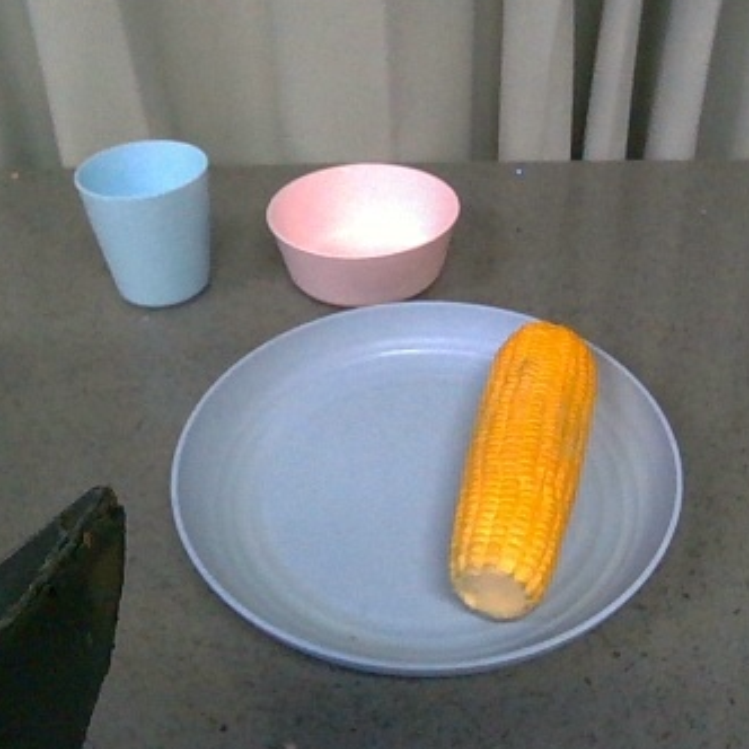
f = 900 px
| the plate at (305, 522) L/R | Left |
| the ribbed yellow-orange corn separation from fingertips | 27.2 cm |
